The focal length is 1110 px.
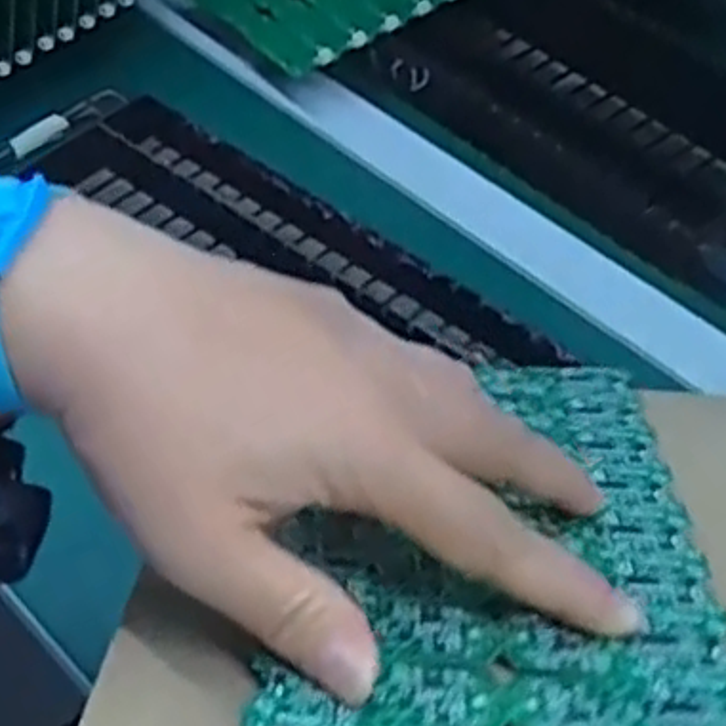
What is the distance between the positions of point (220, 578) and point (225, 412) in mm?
41

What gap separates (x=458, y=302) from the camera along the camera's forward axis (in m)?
0.538

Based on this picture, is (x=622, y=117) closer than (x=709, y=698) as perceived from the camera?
No

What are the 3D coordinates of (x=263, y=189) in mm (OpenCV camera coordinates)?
(-55, -96, 614)

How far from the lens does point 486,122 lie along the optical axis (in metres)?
0.677

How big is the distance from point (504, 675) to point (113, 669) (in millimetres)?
103

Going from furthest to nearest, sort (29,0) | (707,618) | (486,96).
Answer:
1. (486,96)
2. (29,0)
3. (707,618)

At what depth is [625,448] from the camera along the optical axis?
0.391m

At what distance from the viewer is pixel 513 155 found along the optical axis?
670 millimetres

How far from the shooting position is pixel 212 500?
0.870ft

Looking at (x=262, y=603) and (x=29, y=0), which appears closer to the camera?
(x=262, y=603)

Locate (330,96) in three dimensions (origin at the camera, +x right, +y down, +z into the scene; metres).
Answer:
(-0.020, -0.156, 0.655)

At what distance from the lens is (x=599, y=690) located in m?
0.280

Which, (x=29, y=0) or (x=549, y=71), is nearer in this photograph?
(x=29, y=0)

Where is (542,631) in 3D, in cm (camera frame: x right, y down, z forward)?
(4.8, 7.2, 30.0)

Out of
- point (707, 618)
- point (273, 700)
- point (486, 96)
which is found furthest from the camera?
point (486, 96)

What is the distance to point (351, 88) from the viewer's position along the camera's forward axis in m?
0.661

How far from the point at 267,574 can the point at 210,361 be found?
54 mm

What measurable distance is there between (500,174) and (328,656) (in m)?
0.421

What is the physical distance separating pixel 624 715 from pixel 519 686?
0.086 ft

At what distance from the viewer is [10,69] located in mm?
623

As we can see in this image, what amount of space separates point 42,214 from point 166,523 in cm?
8.6

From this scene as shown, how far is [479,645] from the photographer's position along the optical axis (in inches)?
11.65
